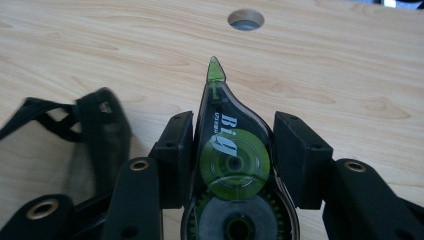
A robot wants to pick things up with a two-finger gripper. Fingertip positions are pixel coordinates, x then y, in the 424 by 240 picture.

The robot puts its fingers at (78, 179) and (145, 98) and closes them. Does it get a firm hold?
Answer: Yes

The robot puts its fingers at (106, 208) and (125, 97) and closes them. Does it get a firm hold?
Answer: Yes

